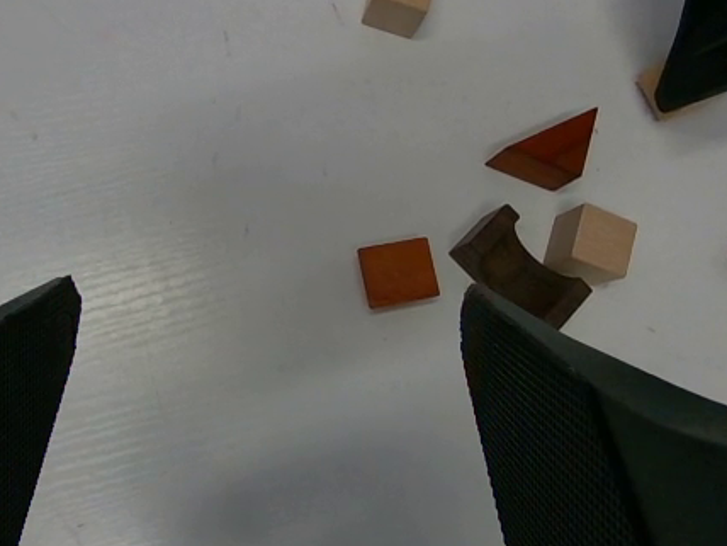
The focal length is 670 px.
Width of the reddish square near (x=398, y=269) please. Use meters.
0.035 metres

Any idea how wide the tan cube near (x=590, y=245) is (meters)?
0.039 metres

How far is the tan cube near (x=590, y=245) from me, looking through this camera (meters)?
0.327 metres

Estimate how far from the lens the red triangle near (x=549, y=159) is. Use meters.
0.335 metres

